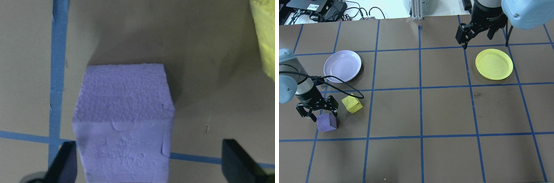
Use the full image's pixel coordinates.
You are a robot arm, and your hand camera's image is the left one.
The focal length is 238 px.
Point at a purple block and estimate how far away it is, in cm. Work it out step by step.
Pixel: (122, 116)
Edge pixels: (72, 123), (172, 123)
Size in pixels = 172 - 72 = 100 px
Actual size ≈ 5.5 cm
Depth = focal length · actual size / size in pixels = 238 · 5.5 / 100 = 13.1 cm
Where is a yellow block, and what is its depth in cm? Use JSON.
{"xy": [273, 44], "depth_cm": 14.4}
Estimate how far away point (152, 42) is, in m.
0.172
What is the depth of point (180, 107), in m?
0.206
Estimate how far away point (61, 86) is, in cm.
19.3
